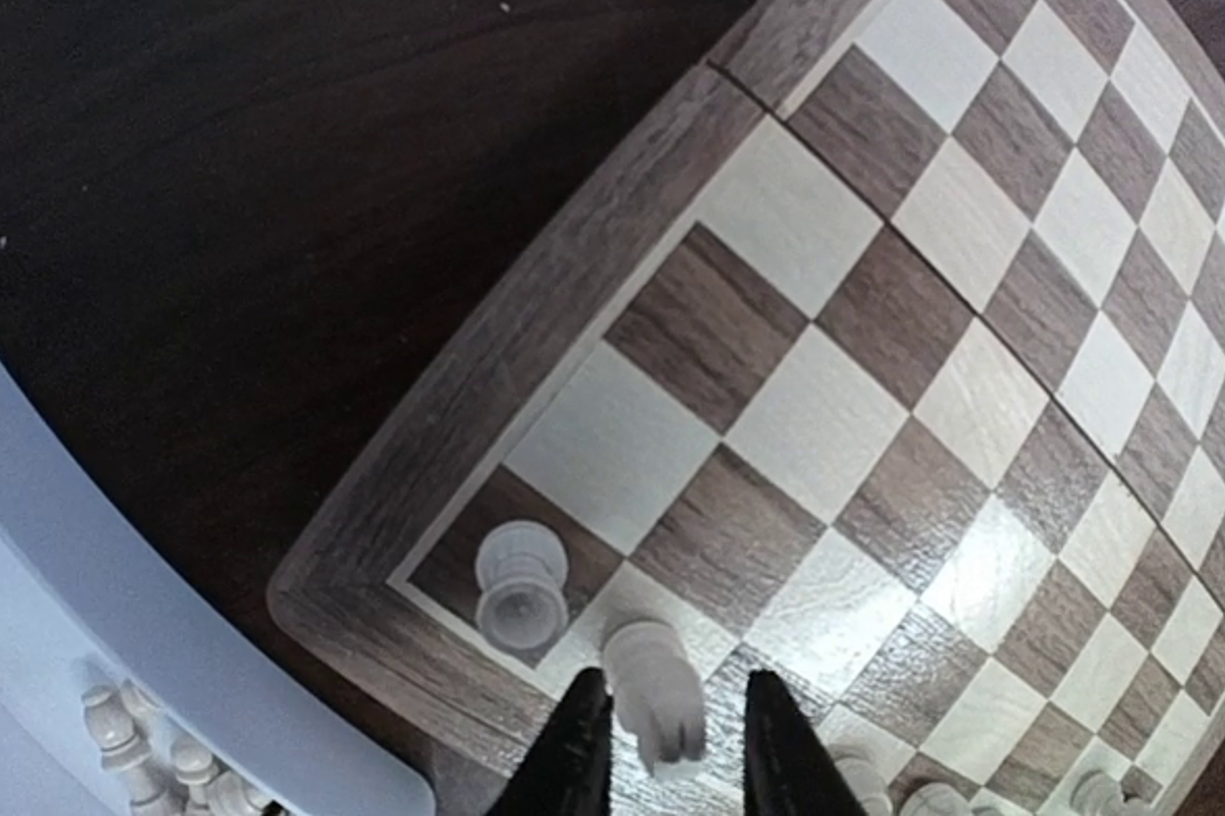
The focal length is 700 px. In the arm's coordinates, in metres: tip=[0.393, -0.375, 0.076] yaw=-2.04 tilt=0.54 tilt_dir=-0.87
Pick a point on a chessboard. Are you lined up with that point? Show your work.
Chessboard: pixel (900, 378)
Where the gripper would land: (663, 670)
Error right in the image ~ 0.057 m
Error up in the image ~ 0.048 m
Image right, in the arm's axes = (cos(yaw), sin(yaw)) = (cos(-2.04), sin(-2.04)) = (-0.452, -0.892)
Image up, in the arm's axes = (-sin(yaw), cos(yaw)) = (0.892, -0.452)
Move = error right * image right + error up * image up = 0.057 * (-0.452, -0.892) + 0.048 * (0.892, -0.452) = (0.017, -0.073) m
Goal = tip + move = (0.393, -0.375) + (0.017, -0.073) = (0.410, -0.448) m
Length of the move = sqrt(0.017**2 + (-0.073)**2) = 0.075 m
Lined up (within 0.02 m)? 0.075 >= 0.02, so no
